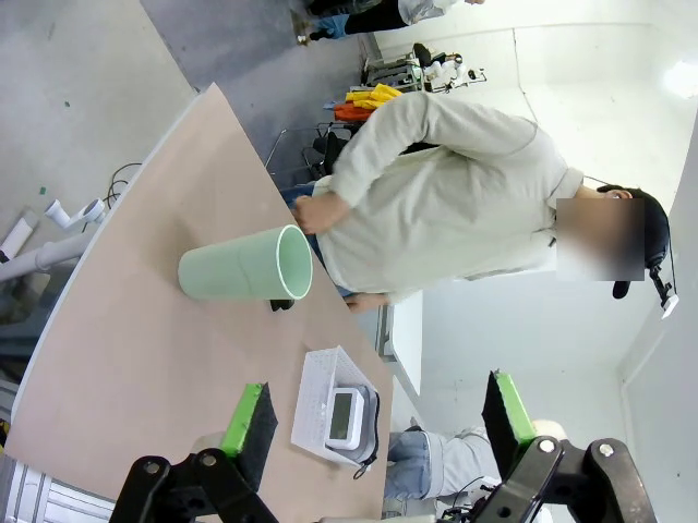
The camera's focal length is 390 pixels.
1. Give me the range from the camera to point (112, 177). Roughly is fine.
126 cm
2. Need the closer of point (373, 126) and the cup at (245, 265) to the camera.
the cup at (245, 265)
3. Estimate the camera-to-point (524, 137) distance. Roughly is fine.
80 cm
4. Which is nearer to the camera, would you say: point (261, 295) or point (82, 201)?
point (261, 295)
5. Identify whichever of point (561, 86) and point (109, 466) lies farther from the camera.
point (561, 86)
